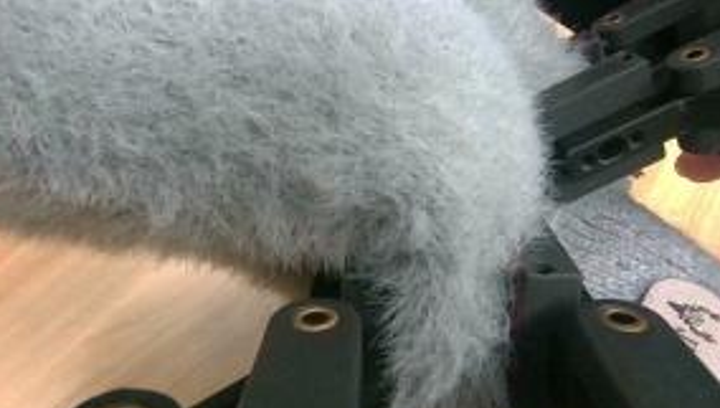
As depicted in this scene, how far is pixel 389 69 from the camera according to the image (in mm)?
85

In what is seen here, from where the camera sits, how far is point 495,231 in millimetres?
87

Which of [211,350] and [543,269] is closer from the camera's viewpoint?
[543,269]

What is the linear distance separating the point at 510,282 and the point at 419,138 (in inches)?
1.07

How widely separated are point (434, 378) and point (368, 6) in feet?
0.193

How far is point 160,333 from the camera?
0.772 feet

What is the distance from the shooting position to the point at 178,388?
22.4cm

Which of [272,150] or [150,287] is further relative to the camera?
[150,287]

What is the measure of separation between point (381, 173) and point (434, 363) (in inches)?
1.19

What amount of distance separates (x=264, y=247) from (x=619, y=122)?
2.87 inches

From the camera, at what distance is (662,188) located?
1.196 ft

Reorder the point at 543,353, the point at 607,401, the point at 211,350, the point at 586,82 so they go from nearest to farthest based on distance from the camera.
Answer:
1. the point at 607,401
2. the point at 543,353
3. the point at 586,82
4. the point at 211,350

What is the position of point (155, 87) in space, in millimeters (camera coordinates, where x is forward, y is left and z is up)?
(81, 29, 17)

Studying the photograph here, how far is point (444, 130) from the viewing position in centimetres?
8.6

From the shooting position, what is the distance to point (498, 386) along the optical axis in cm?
8.5

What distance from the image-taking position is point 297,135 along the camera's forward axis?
0.084 meters

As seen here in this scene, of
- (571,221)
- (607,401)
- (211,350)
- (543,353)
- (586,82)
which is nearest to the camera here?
(607,401)

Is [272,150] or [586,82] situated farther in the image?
[586,82]

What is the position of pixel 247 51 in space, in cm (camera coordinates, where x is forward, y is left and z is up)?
(8.3, 1.7, 2.3)

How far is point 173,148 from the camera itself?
0.273ft

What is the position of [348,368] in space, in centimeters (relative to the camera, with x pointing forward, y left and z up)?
(6.6, 0.1, -2.0)
